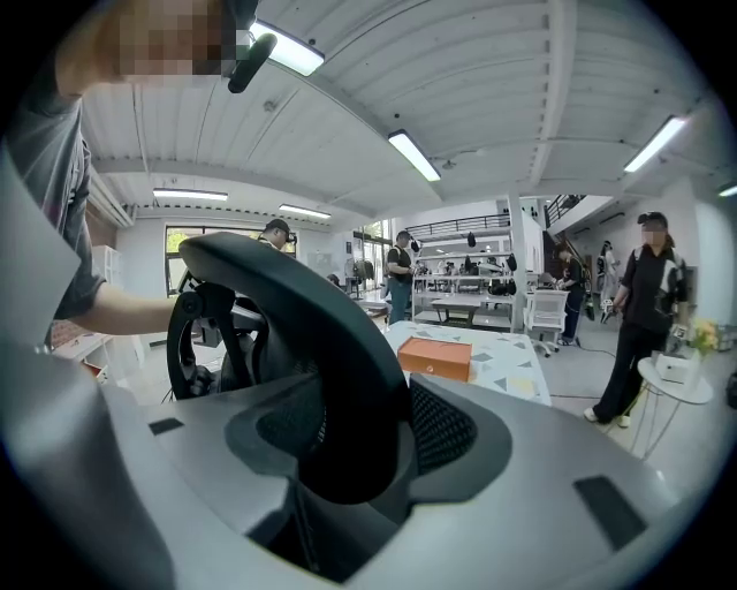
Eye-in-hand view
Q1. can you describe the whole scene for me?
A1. it's a fisheye view of a bright, white-walled workshop or office with strip lights on the ceiling and several people standing around, some in dark caps. a big curved black part on a grey body fills the foreground, with a table behind it covered in a triangle pattern. there are shelves, a white chair and a small round table with flowers further back.

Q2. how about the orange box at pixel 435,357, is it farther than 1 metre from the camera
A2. Nope

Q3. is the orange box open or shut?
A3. it looks shut

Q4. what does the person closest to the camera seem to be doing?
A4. they seem to be reaching out to handle some black equipment by the table, though the exact job isn't clear.

